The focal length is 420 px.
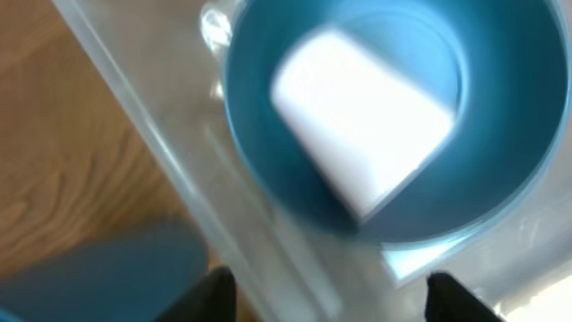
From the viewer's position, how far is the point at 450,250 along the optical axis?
0.30 meters

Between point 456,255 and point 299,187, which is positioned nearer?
point 299,187

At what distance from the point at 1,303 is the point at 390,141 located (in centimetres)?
19.9

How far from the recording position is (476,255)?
295 mm

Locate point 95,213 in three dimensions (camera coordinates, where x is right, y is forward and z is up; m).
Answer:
(-0.144, 0.341, -0.039)

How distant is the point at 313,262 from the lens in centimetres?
31.7

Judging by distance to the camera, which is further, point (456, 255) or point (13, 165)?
point (13, 165)

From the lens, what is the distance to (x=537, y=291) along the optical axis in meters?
0.29

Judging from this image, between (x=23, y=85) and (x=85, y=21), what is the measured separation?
0.228 feet

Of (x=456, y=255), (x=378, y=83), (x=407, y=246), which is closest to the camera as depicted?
(x=407, y=246)

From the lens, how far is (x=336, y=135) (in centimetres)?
25.6

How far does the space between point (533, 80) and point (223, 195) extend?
222 millimetres

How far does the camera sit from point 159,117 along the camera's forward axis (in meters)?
0.32

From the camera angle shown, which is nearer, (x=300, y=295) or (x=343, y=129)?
(x=343, y=129)

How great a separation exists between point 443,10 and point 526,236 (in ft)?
0.57

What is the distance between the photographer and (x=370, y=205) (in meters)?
0.25

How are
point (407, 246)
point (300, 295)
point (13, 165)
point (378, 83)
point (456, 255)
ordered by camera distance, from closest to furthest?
point (407, 246) < point (378, 83) < point (456, 255) < point (300, 295) < point (13, 165)

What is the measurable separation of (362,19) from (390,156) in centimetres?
8.7

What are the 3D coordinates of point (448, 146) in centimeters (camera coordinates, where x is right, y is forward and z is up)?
(10.3, 25.5, 0.9)

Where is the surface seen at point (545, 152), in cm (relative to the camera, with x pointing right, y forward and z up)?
(12.8, 19.2, 0.4)

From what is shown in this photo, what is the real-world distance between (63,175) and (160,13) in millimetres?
145

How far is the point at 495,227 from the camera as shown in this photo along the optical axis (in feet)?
0.95

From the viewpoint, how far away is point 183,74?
31.5cm
